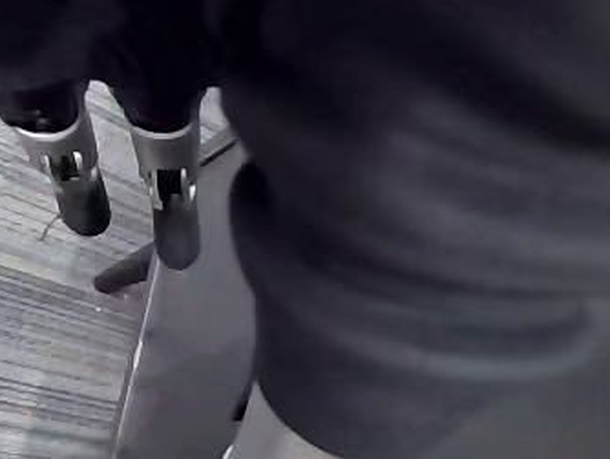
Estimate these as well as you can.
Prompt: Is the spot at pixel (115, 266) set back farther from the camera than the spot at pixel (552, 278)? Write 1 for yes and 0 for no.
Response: 1

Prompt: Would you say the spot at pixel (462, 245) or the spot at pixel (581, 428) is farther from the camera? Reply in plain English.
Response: I think the spot at pixel (581, 428).

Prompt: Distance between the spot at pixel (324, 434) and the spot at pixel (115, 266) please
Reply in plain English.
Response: Roughly 54.2cm.

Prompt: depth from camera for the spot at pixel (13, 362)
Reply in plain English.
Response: Somewhere near 54.8cm.

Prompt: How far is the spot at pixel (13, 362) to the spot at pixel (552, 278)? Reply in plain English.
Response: About 60.1cm.

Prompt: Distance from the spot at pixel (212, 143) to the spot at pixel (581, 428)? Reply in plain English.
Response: Straight line: 32.0cm.

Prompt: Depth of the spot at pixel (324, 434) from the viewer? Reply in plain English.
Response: The depth is 8.4cm.

